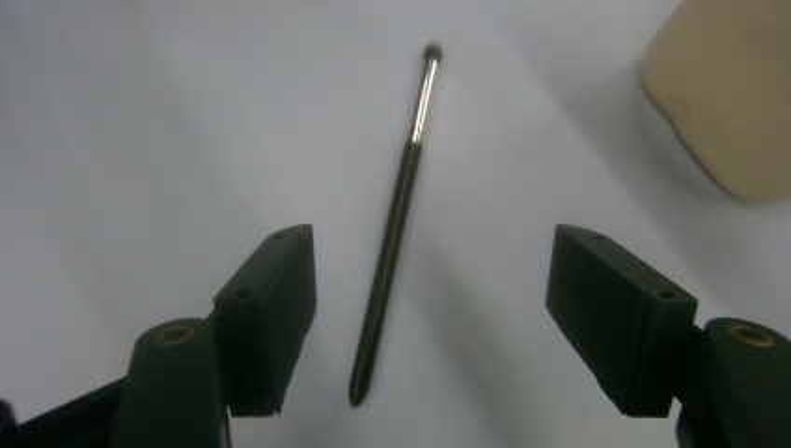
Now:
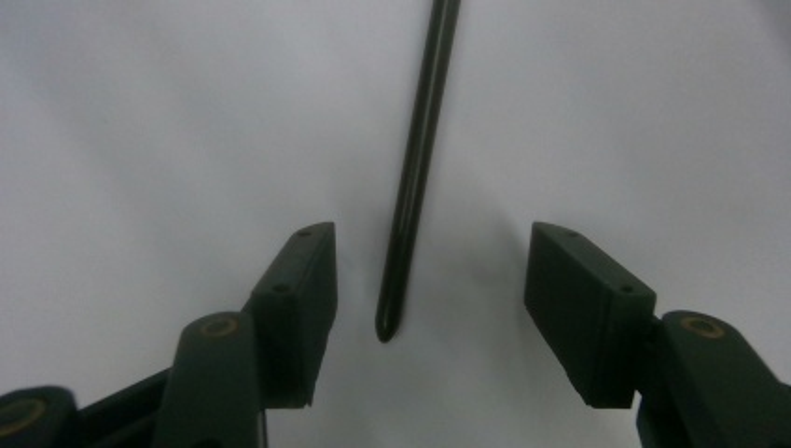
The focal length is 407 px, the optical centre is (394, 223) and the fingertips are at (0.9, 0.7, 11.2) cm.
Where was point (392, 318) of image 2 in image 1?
[363, 385]
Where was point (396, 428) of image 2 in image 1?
out of view
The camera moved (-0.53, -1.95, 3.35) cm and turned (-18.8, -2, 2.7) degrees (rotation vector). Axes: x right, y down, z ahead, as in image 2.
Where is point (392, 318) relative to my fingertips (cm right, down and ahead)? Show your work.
Match in image 1: (363, 385)
Lens distortion: small
With the camera's turn undone = (363, 385) rotated by (18.8, 2, -2.7) degrees = (383, 244)
Shift in y = 244 − 318 = -74 px
Pixels from centre = 244 − 223 = 21 px
Depth = (focal length × move down − pixels from centre × move ahead) / shift = (407 × (-1.95) − 21 × 3.35) / (-74) = (-793.65 − 70.35) / (-74) = -864 / (-74) = 11.7 cm
Right of the camera = (x − centre x) × depth / focal length = (392 − 394) × 11.7 / 407 = -0.1 cm
Down from the camera = (y − centre y) × depth / focal length = (318 − 223) × 11.7 / 407 = 2.7 cm
From the fingertips = (right, down, depth) − fingertips = (-0.1, 2.7, 11.7) − (0.9, 0.7, 11.2) = (-1.0, 2.0, 0.5) cm
Between the fingers? no
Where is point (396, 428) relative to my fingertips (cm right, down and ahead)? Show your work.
Match in image 1: out of view, so can't triangulate
Estimated depth ≈ 12.3 cm
Right of the camera = (x − centre x) × depth / focal length = (396 − 394) × 12.3 / 407 = 0.1 cm
Down from the camera = (y − centre y) × depth / focal length = (428 − 223) × 12.3 / 407 = 6.2 cm
From the fingertips = (right, down, depth) − fingertips = (0.1, 6.2, 12.3) − (0.9, 0.7, 11.2) = (-0.8, 5.5, 1.1) cm
Between the fingers? no
